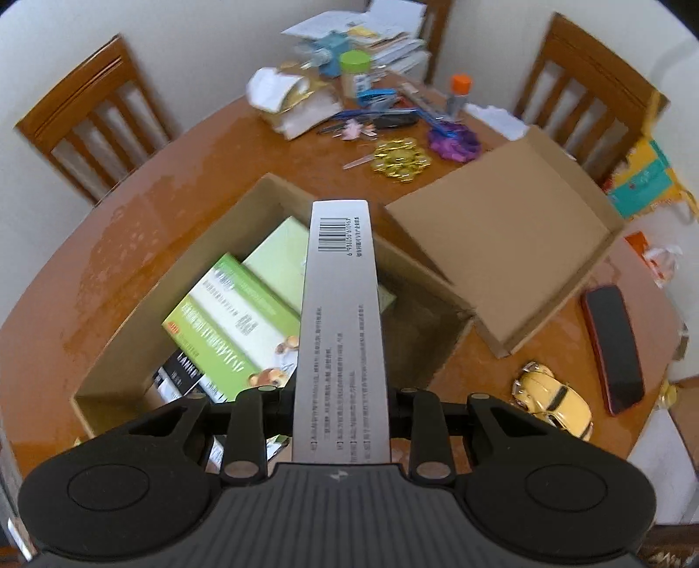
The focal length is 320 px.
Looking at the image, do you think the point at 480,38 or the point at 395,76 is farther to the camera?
the point at 480,38

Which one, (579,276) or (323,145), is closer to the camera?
(579,276)

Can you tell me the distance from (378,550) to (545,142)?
51.7 cm

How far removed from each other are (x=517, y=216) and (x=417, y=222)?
0.136 meters

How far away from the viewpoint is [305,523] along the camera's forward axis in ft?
0.137

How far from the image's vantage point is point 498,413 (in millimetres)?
79

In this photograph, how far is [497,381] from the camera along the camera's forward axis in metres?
0.286

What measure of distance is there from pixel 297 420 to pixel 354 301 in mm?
47

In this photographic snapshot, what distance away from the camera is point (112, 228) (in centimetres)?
39.4

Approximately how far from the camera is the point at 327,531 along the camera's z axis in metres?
0.040

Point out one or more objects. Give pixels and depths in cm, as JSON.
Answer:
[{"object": "green boxes", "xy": [231, 310], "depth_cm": 24.9}, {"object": "white carton", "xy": [341, 331], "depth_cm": 11.0}, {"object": "cardboard box", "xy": [149, 314], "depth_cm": 24.7}]

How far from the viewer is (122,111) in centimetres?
68.1

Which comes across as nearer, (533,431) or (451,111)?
(533,431)

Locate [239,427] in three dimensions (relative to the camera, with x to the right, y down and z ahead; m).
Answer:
(-0.025, 0.032, 0.074)

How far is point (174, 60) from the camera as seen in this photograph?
0.704 m

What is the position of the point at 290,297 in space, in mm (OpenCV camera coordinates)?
(-40, -1, 267)

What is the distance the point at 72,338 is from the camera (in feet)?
1.091

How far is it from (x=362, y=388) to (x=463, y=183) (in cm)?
34.9
